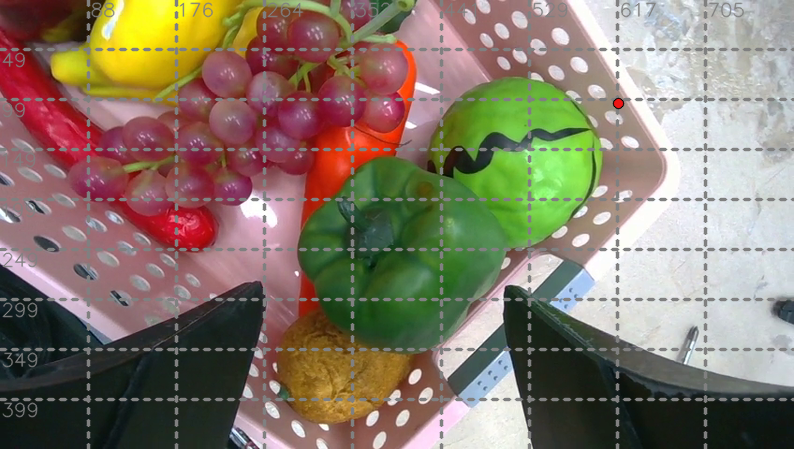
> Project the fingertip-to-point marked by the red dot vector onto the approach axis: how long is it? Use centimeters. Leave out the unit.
7
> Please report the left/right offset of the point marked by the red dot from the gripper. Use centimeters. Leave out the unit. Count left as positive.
-10
